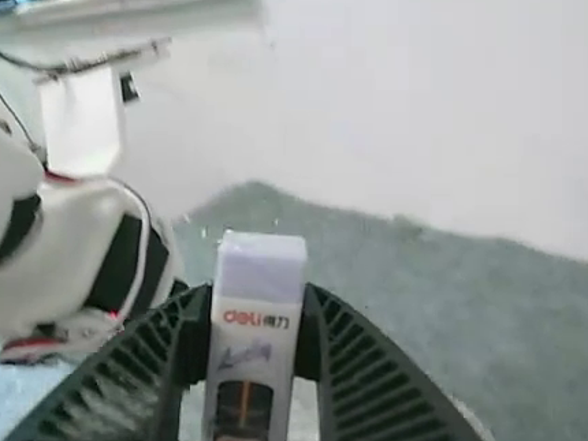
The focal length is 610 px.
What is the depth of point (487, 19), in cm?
45.8
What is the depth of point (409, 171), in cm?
57.4
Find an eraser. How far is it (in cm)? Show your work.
Location: (249, 377)
Opposite edges: (206, 367), (292, 374)
Span in pixels = √((292 − 206)² + (374 − 367)²) = 86 px
Physical span ≈ 1.7 cm
Distance from the camera = focal length × physical span / span in pixels = 610 × 1.7 / 86 = 12.1 cm
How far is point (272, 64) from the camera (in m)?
0.643
